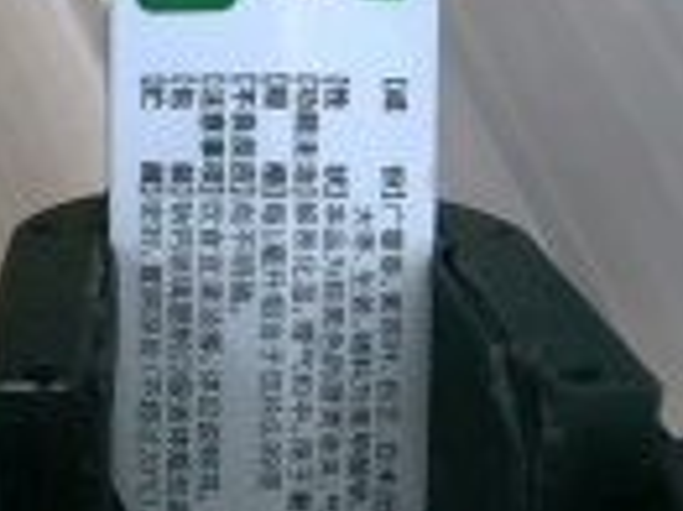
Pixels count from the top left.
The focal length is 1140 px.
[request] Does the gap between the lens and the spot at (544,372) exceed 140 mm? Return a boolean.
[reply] False
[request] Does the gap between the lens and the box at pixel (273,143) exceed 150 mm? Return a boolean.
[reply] False
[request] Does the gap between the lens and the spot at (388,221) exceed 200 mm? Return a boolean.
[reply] False
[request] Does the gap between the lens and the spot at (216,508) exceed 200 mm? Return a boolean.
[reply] False
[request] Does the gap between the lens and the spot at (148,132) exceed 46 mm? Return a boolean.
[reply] True
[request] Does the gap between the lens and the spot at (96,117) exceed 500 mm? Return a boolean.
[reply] False
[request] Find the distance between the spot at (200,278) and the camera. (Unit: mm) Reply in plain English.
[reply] The camera is separated from the spot at (200,278) by 95 mm.
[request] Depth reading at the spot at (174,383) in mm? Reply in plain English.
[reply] Seen from the camera, the spot at (174,383) lies at a depth of 95 mm.
